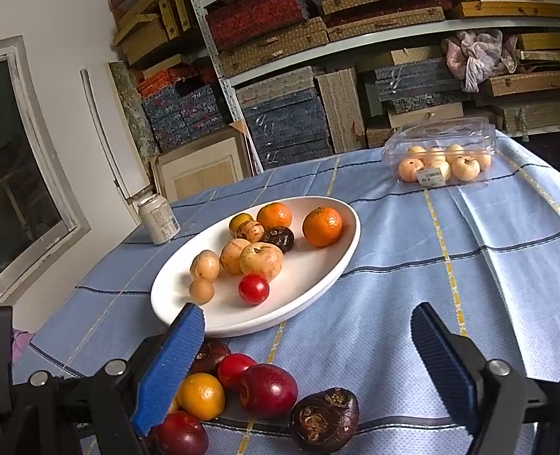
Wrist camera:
1. Along the viewing direction, how far away is the spot at pixel x=451, y=283? Reply in plain English.
Close to 22.7 centimeters.
2. depth check: the spot at pixel x=89, y=282 vs the spot at pixel x=191, y=381, which is farther
Reply in plain English.
The spot at pixel x=89, y=282 is farther.
3. Tell me the distance from the camera to the spot at pixel x=116, y=296. Reply in plain English.
Maybe 43.4 centimeters.
4. Say how far the spot at pixel x=191, y=381 is from the spot at pixel x=309, y=332. Reply in plain English.
Close to 10.8 centimeters.
5. What's the range from the camera to the spot at pixel x=101, y=298? Reply in plain English.
That's 44.2 centimeters.
6. quick q: the spot at pixel x=318, y=73 farther from cam than the spot at pixel x=309, y=332?
Yes
